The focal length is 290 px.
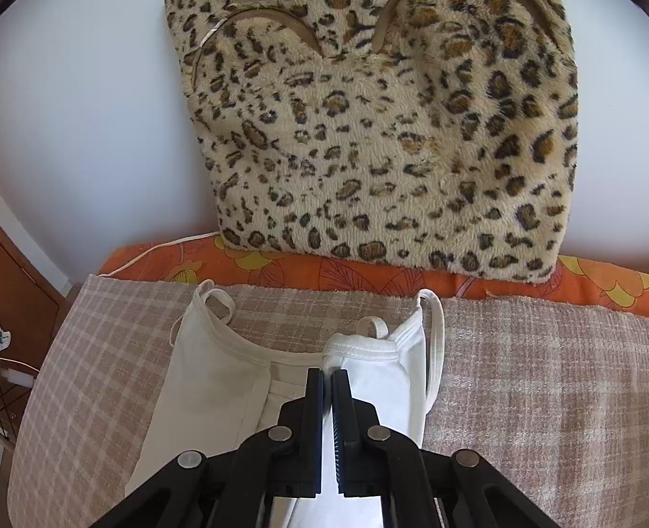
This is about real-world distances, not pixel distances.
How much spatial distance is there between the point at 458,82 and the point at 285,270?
0.236 meters

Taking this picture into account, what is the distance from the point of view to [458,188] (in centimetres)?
20.7

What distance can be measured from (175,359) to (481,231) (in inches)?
11.34

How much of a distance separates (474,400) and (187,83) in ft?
1.257

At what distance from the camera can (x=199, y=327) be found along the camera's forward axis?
9.11 inches

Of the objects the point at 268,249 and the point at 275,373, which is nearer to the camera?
the point at 275,373

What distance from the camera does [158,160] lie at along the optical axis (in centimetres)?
39.3

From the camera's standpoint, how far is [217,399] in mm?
203

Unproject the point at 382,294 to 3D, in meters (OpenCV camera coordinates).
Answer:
(0.051, 0.026, 0.247)

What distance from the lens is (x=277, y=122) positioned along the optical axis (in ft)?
0.774

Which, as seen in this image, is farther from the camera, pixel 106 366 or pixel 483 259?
pixel 106 366

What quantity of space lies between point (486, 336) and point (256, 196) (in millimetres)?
248

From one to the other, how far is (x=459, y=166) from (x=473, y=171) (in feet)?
0.038

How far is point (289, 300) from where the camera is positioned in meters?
0.260

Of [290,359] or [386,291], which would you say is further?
[386,291]

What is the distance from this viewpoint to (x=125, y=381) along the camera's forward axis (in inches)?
9.48

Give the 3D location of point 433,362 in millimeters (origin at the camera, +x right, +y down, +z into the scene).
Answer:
(76, 66, 182)

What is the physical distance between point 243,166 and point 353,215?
0.413ft

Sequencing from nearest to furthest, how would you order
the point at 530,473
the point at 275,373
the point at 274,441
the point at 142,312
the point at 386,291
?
the point at 274,441 → the point at 530,473 → the point at 275,373 → the point at 386,291 → the point at 142,312

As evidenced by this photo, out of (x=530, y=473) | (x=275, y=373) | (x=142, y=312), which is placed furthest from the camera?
(x=142, y=312)

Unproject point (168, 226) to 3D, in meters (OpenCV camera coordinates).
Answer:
(-0.307, -0.083, 0.511)

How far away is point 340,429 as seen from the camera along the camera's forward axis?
0.075 m

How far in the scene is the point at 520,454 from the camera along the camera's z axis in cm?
12.5
